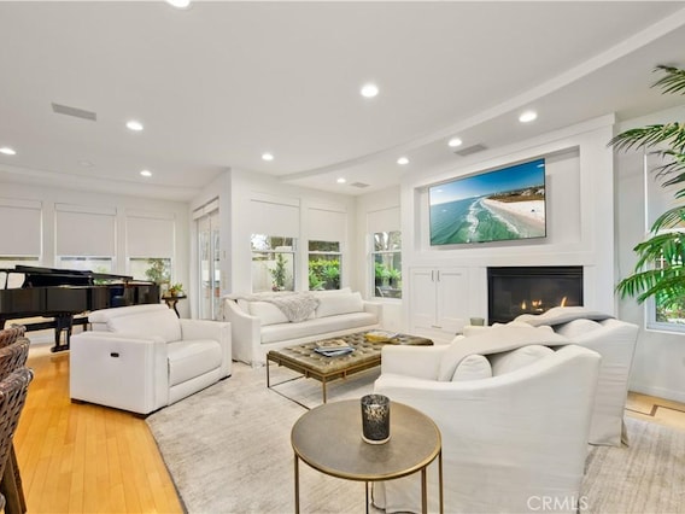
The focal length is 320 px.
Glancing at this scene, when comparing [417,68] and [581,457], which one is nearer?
[581,457]

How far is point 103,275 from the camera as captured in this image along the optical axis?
429 cm

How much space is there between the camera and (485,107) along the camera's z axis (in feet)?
10.3

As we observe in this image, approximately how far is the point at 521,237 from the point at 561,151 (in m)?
1.02

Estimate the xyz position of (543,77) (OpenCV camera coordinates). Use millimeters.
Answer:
(1652, -1478, 2652)

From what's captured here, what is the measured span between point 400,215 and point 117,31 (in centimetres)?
433

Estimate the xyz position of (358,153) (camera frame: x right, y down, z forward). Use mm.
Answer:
(220, -1437, 4433)

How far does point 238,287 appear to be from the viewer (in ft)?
16.0

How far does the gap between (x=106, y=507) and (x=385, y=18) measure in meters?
3.16

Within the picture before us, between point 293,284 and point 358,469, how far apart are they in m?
4.78

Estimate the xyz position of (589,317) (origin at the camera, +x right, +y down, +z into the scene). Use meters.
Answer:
(1.78, 0.44, 2.33)

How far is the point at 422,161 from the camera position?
14.8ft

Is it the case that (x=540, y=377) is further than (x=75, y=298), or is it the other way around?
(x=75, y=298)

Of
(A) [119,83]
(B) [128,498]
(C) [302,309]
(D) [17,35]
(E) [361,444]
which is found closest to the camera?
(E) [361,444]

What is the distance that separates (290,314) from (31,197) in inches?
189

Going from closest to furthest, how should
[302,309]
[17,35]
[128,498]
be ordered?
1. [128,498]
2. [17,35]
3. [302,309]

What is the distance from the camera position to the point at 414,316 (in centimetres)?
502

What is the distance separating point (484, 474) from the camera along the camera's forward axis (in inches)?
55.2

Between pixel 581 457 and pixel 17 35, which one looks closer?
pixel 581 457

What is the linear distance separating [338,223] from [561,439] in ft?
17.7

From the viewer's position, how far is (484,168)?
4.17 m

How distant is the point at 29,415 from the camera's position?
263 cm

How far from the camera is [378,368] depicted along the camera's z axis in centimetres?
372
